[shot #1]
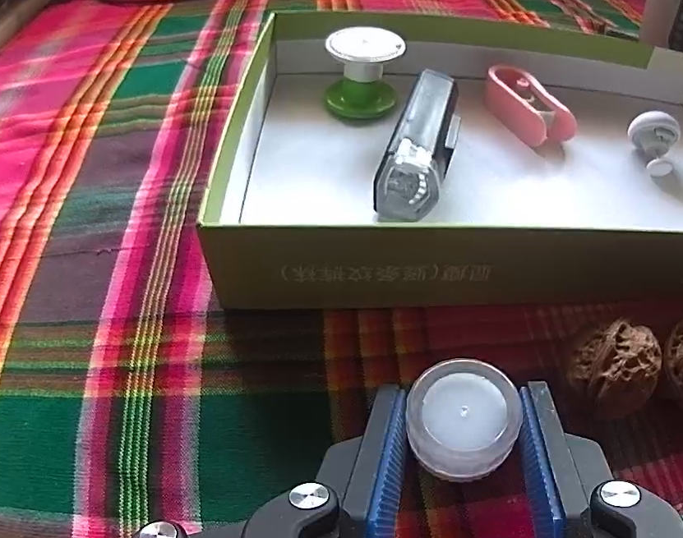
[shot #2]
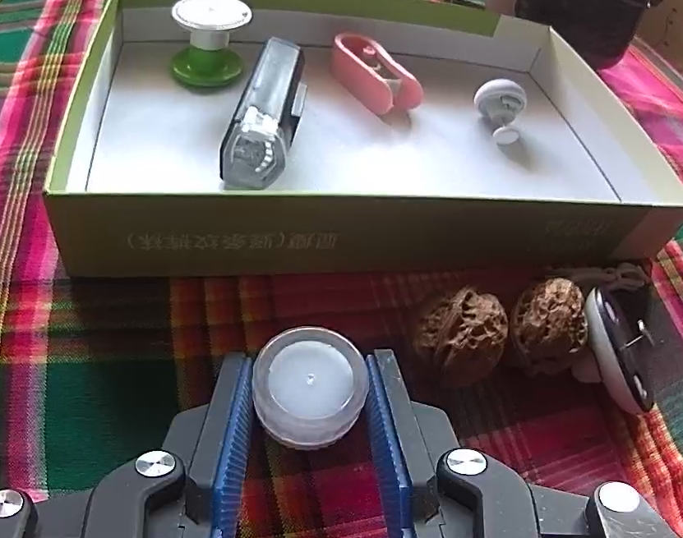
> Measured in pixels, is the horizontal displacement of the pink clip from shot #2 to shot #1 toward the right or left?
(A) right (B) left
A
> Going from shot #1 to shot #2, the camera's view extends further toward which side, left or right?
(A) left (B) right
B
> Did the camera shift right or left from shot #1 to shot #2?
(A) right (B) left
A
